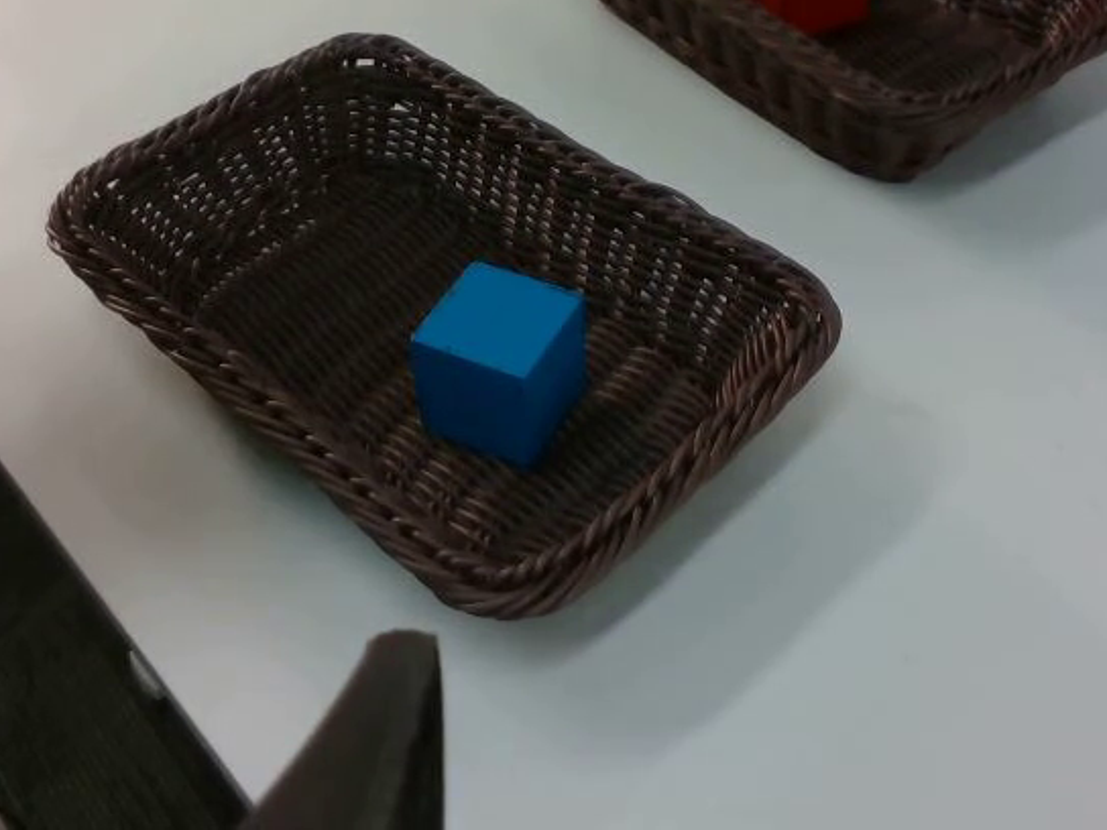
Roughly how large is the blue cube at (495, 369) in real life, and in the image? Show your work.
Physical size ≈ 7.0 cm
Opposite edges: (467, 447), (530, 277)
Size in pixels = √((530 - 467)² + (447 - 277)²) = 181 px
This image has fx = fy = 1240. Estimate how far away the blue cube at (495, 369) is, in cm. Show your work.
Depth = focal length × physical size / size in pixels = 1240 × 7.0 / 181 = 48.0 cm
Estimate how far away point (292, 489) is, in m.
0.487
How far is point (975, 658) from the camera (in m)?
0.428
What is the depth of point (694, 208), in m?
0.495
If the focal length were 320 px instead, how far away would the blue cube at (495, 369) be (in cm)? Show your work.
Depth = focal length × physical size / size in pixels = 320 × 7.0 / 181 = 12.4 cm
